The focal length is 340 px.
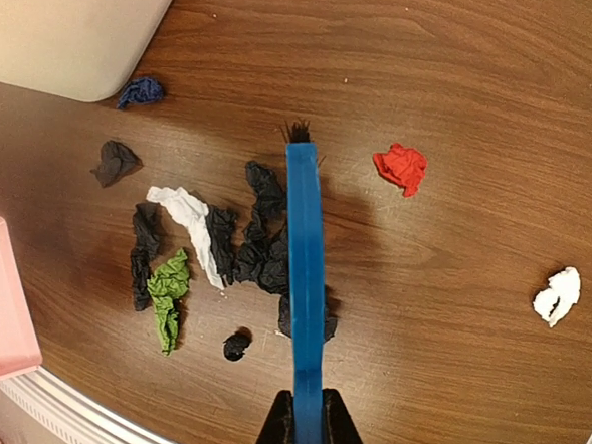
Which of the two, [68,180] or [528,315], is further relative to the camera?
[68,180]

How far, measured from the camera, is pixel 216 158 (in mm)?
291

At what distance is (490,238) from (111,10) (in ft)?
1.229

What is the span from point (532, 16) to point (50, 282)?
0.607 m

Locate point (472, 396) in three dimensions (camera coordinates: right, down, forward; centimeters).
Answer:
(16.1, 15.9, 25.4)

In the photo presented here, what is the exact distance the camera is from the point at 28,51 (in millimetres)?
179

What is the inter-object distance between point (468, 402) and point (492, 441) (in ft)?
0.211

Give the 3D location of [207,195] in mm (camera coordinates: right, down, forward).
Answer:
(-78, -24, 295)

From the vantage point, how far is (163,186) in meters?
0.304

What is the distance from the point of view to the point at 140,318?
31.8 cm

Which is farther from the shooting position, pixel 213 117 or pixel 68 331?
pixel 68 331

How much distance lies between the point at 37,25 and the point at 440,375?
0.430m

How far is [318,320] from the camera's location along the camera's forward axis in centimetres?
7.7

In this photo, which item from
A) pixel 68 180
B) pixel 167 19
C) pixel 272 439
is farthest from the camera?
pixel 68 180

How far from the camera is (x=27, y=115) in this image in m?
0.349

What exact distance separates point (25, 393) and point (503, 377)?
25.81 inches

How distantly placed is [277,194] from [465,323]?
19.1 centimetres

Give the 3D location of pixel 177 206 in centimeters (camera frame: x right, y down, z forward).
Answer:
(-10.7, -1.4, 29.6)

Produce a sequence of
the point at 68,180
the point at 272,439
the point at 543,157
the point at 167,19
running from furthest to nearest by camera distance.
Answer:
the point at 68,180
the point at 167,19
the point at 543,157
the point at 272,439

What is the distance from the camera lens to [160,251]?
0.308 meters

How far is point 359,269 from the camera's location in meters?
0.271

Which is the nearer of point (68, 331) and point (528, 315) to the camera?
point (528, 315)

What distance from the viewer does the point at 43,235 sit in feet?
1.137
